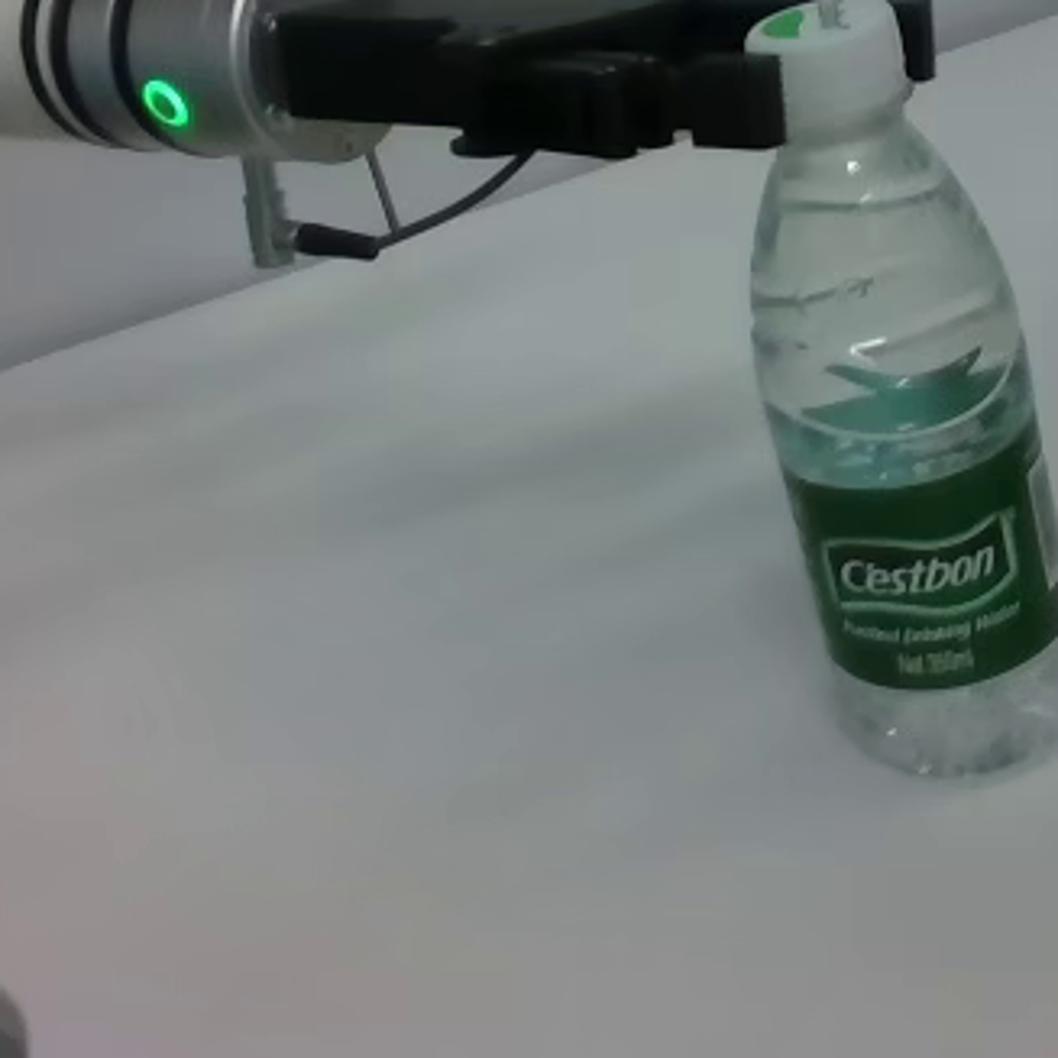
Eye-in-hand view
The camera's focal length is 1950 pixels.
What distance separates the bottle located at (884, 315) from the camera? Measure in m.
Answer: 0.402 meters, roughly.
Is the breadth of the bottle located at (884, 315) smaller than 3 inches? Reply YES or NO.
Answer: YES
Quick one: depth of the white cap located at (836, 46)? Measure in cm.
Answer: Roughly 38.6 centimeters.
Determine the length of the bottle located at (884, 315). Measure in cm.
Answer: Maybe 17.4 centimeters.
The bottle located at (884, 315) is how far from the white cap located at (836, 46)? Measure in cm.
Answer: Straight line: 5.6 centimeters.
